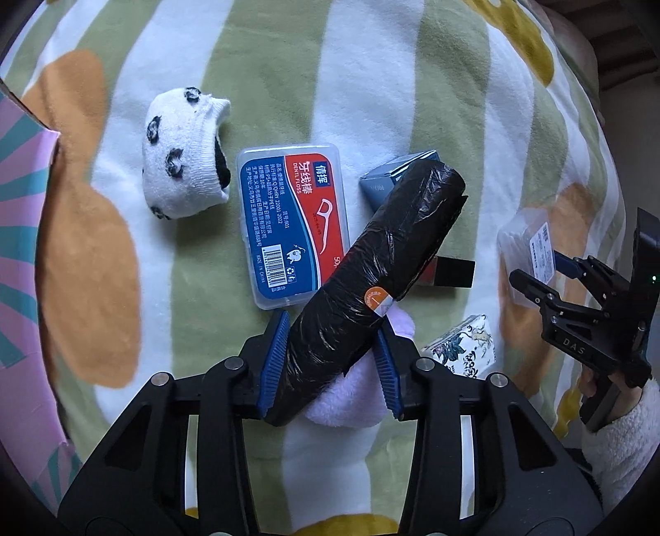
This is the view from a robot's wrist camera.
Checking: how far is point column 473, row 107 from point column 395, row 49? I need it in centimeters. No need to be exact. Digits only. 8
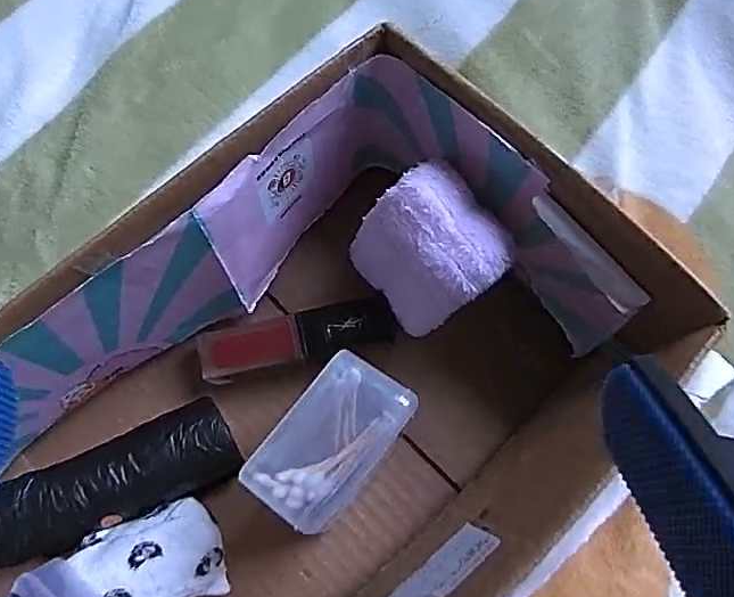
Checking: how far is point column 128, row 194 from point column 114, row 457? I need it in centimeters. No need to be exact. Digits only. 12
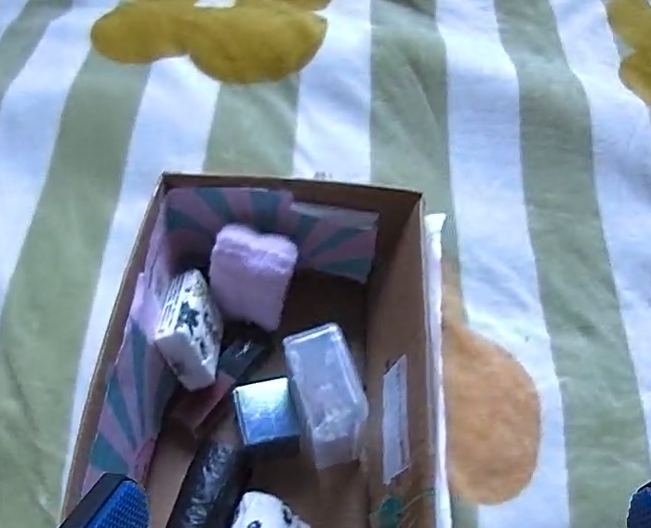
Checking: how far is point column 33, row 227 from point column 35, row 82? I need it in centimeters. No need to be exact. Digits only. 16
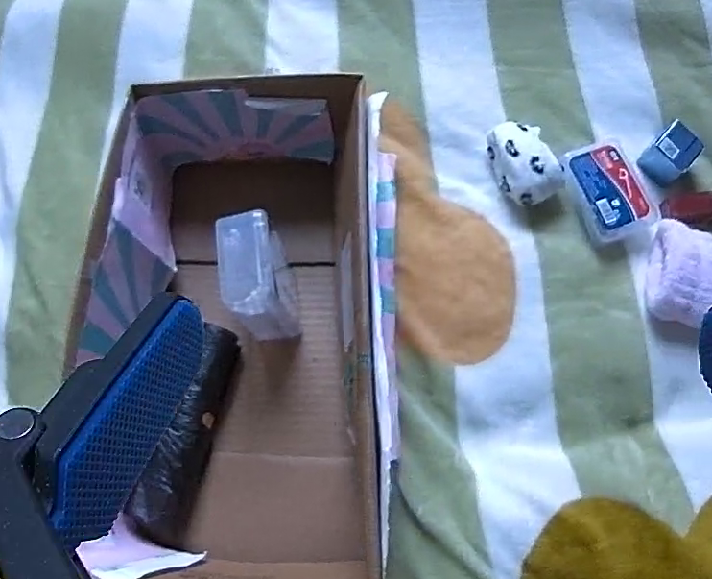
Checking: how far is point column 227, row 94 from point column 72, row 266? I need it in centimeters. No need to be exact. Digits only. 18
